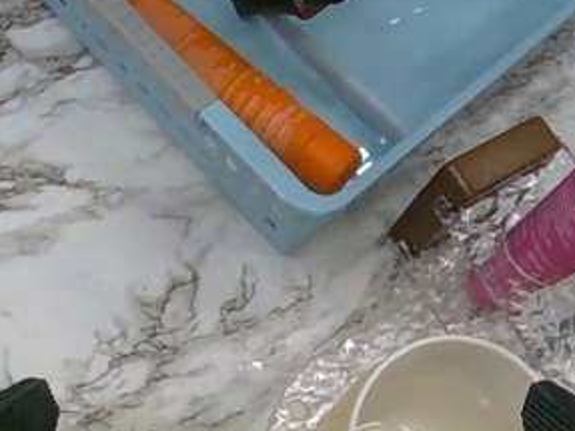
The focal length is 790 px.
The camera is separated from pixel (507, 91) by 17.8 inches.
The z-distance from the camera to pixel (199, 351) is 14.2 inches.
Measured from the camera, pixel (219, 137) is 12.4 inches away.
Of pixel (301, 167) and pixel (521, 365), the camera is closer to pixel (521, 365).
From the look of it, pixel (91, 211) is 14.9 inches from the camera.
